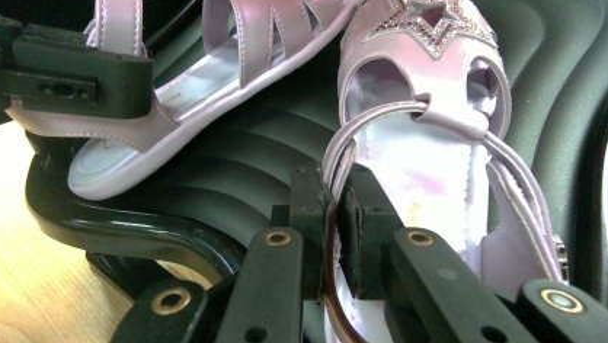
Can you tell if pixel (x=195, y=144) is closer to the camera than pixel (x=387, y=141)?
No
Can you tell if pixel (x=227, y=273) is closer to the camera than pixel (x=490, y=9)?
Yes
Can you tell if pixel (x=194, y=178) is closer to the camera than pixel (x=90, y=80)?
No
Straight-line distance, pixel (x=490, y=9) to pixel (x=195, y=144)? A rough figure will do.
7 in
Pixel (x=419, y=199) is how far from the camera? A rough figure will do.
4 in
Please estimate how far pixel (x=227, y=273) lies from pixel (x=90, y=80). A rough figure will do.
3 in
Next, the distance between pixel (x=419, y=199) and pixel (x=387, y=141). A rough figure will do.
1 in
